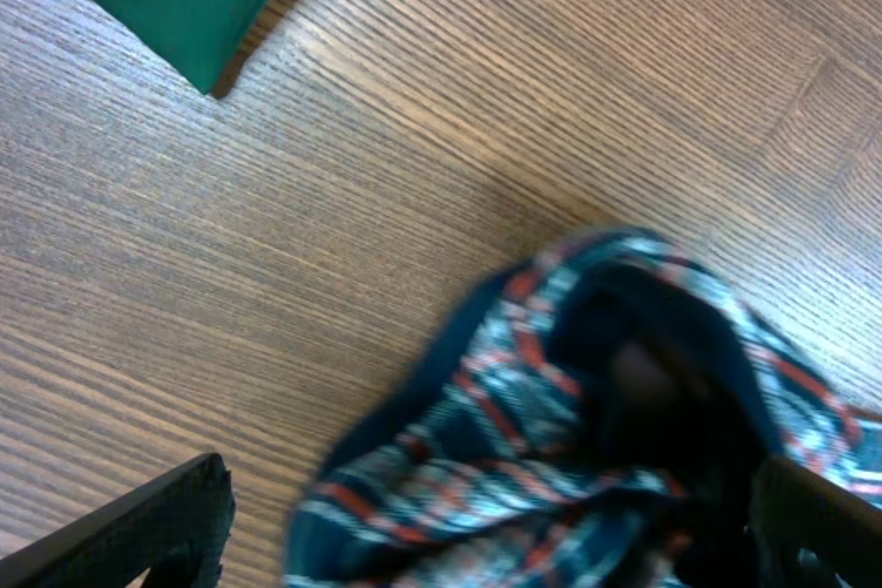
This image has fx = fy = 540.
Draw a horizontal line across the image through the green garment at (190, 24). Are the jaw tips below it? Yes.
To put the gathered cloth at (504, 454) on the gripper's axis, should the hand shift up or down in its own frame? In the gripper's frame, pointing straight at the gathered cloth at (504, 454) requires the gripper to move down.
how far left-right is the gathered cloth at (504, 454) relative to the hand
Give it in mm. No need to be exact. It comes to 4 mm right.
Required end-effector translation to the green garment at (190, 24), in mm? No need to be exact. I'd say 83 mm left, 73 mm up and 92 mm forward.
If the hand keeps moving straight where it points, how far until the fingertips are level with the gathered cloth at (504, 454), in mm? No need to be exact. About 79 mm.
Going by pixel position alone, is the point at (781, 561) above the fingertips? No.
